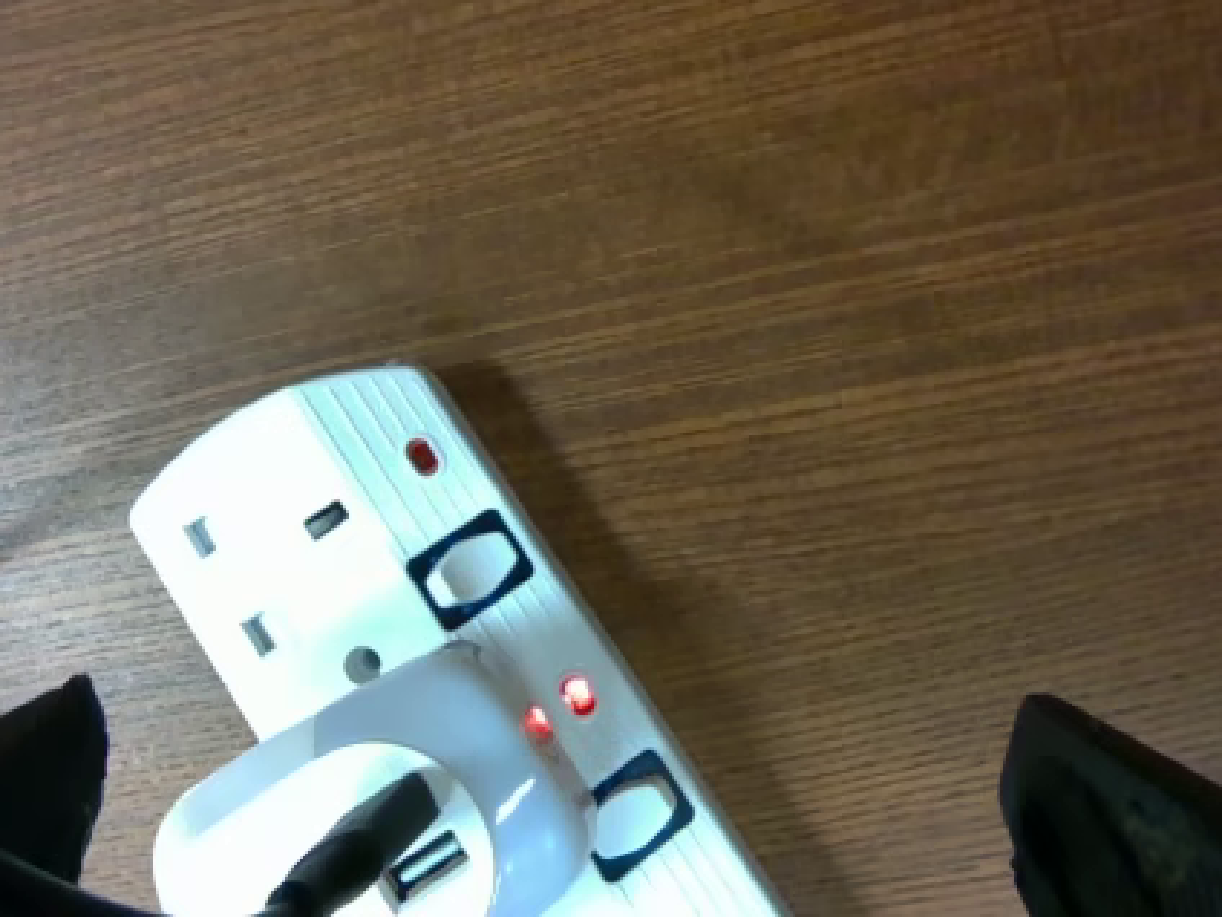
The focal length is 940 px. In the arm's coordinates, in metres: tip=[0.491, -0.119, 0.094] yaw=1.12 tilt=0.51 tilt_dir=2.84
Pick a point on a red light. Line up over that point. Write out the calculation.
Red light: at (574, 687)
Going straight down, the gripper lands at: (596, 609)
Error right in the picture ≈ -0.003 m
Error up in the picture ≈ -0.014 m
Picture right, in the arm's axes = (cos(yaw), sin(yaw)) = (cos(1.12), sin(1.12)) = (0.436, 0.900)
Picture up, in the arm's axes = (-sin(yaw), cos(yaw)) = (-0.900, 0.436)
Move = error right × picture right + error up × picture up = -0.003 × (0.436, 0.900) + (-0.014) × (-0.900, 0.436) = (0.011, -0.009) m
Goal = tip + move = (0.491, -0.119) + (0.011, -0.009) = (0.502, -0.128) m
Distance to move = √(0.011² + (-0.009)²) = 0.014 m
Already lined up (within 0.02 m)? 0.014 < 0.02, so yes
